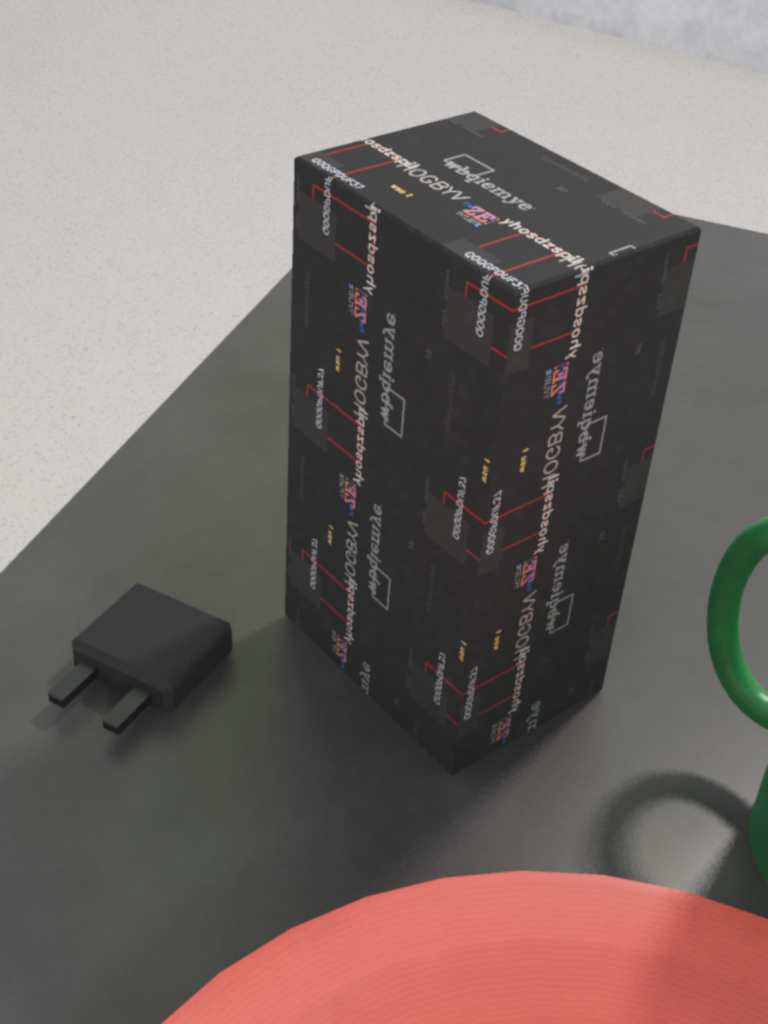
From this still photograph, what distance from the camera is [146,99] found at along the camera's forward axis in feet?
9.776

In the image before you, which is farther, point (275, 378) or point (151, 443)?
point (275, 378)

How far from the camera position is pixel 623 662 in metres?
0.491

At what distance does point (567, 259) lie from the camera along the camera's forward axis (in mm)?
353

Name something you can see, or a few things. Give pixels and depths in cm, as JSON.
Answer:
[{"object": "box", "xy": [472, 420], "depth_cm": 37.0}]

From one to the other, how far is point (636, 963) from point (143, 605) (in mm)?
202

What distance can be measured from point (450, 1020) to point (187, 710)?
0.470 feet

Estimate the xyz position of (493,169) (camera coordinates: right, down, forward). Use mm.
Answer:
(31, -97, 394)

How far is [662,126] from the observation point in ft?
9.941

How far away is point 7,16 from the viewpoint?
333.3cm

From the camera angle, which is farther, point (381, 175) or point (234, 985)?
point (381, 175)

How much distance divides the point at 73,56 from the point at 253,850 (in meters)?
3.032

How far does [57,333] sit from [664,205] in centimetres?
121.6

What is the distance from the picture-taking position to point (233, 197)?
8.624ft

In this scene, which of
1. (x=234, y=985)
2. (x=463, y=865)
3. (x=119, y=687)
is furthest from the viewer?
(x=119, y=687)

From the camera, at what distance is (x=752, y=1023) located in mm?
367

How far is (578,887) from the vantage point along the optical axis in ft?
1.280

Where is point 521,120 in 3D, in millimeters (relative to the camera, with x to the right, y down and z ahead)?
(296, -844, 3010)
